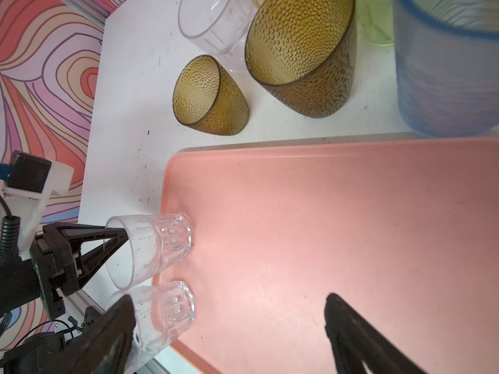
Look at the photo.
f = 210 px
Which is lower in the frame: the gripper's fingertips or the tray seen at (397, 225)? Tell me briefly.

The gripper's fingertips are lower in the frame.

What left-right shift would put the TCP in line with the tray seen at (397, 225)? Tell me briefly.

Approximately 14 cm to the right.

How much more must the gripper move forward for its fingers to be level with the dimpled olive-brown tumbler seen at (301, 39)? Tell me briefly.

About 17 cm along the axis.

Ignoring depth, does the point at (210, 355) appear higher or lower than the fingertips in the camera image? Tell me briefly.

In the camera image, the point at (210, 355) appears lower than the fingertips.

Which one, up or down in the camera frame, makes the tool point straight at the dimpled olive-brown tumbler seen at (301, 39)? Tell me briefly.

Up.

